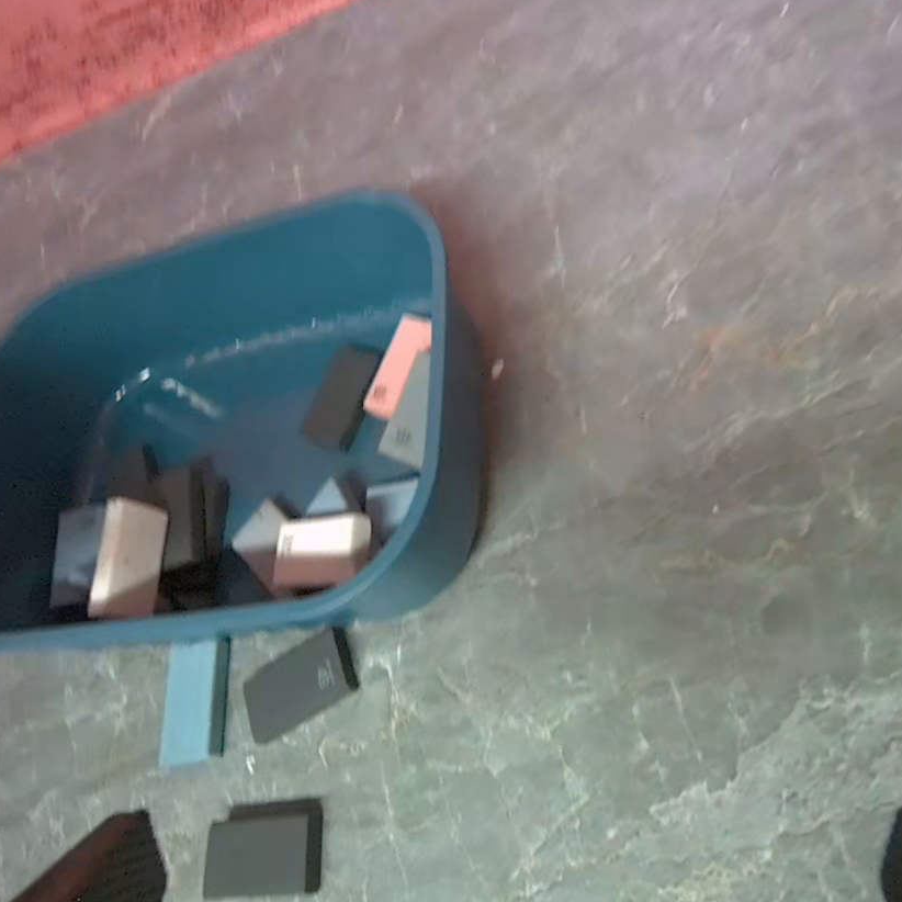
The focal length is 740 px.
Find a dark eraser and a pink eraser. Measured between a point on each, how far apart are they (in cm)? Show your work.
Dark eraser: pixel (308, 676), depth ≈ 29.2 cm
Pink eraser: pixel (396, 379), depth ≈ 32.9 cm
Gap across the image ≈ 11.6 cm
Depth gap = 32.9 − 29.2 = 3.7 cm
Total distance = √(gap across the image² + depth gap²) = √(11.6² + 3.7²) = 12.2 cm
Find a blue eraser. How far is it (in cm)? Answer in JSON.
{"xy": [192, 735], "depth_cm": 30.0}
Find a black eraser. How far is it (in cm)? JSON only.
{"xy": [265, 841], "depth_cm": 27.2}
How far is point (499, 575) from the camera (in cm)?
29.0
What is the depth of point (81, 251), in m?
0.476
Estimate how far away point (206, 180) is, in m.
0.457
